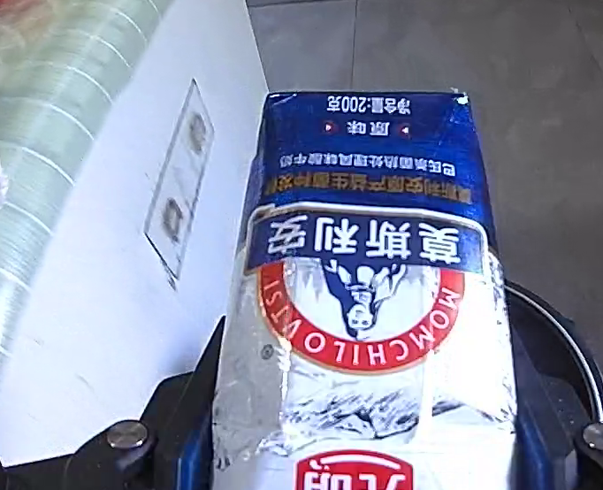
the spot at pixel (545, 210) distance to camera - 46.0 in
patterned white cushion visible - 0
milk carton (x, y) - (365, 333)
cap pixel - not in view
